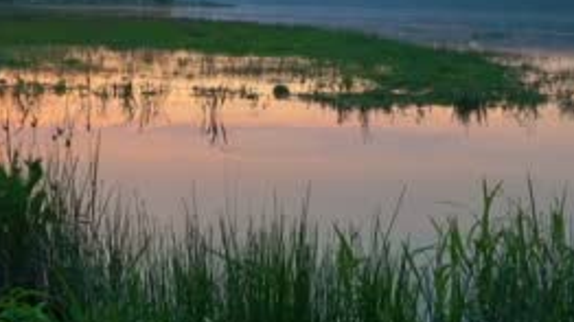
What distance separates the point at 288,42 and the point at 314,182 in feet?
86.4

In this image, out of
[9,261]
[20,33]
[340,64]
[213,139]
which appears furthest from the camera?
[20,33]

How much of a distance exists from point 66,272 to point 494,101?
641 inches

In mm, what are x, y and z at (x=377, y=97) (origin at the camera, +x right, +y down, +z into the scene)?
(1921, -1344, 21857)

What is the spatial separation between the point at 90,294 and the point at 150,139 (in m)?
10.4

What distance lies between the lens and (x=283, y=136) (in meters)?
16.7

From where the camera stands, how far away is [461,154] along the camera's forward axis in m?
15.7

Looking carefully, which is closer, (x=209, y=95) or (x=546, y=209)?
(x=546, y=209)

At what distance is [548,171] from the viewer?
14.5 m

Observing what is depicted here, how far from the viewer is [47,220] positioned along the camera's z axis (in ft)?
23.5

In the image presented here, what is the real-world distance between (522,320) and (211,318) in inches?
57.7

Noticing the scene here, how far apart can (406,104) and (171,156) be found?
7.69 meters

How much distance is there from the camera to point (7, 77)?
917 inches

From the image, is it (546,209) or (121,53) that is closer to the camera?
(546,209)

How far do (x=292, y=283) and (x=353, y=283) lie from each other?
68 centimetres

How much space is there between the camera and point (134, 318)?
182 inches

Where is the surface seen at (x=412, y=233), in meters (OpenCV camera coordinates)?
(1.32, 0.75, 10.89)

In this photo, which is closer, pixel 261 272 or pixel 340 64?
pixel 261 272

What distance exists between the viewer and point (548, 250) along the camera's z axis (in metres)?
5.39

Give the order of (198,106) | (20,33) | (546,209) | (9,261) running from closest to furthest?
1. (9,261)
2. (546,209)
3. (198,106)
4. (20,33)

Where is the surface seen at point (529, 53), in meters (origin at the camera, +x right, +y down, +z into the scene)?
(9.86, -4.37, 42.04)

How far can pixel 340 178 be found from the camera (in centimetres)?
1369

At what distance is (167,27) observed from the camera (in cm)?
4744
